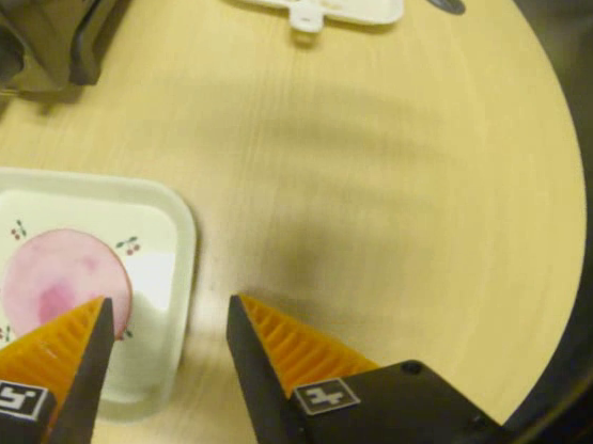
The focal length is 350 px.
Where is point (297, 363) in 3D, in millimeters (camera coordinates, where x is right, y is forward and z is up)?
(5, 107, -53)

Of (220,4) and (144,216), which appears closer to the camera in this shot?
(144,216)

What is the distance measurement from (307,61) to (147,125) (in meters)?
0.118

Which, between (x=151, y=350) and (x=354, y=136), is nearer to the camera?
(x=151, y=350)

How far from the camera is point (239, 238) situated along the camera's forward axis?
18.2cm

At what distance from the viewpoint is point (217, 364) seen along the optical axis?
0.552ft

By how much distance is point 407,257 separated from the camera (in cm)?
19.7

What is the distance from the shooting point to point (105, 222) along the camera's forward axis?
0.162 metres

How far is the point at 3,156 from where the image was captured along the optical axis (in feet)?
0.534

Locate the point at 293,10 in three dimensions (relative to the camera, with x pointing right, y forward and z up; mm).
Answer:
(12, 197, 161)

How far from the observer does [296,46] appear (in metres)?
0.212

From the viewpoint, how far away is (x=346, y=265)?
0.189m

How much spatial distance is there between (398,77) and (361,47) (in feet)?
0.119

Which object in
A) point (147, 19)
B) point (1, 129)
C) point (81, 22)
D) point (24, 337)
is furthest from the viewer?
point (147, 19)

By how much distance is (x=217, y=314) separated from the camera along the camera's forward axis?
0.173 m

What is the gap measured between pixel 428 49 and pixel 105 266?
28.8 centimetres

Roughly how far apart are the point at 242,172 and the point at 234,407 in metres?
0.151

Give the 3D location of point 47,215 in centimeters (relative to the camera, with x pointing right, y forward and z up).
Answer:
(-13.8, 15.6, 0.0)

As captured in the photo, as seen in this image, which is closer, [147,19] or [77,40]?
[77,40]

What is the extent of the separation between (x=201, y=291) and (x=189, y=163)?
0.268 feet

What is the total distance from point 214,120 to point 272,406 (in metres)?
0.173

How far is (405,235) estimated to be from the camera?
19.9cm

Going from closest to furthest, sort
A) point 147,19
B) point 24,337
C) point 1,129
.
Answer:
point 24,337, point 1,129, point 147,19
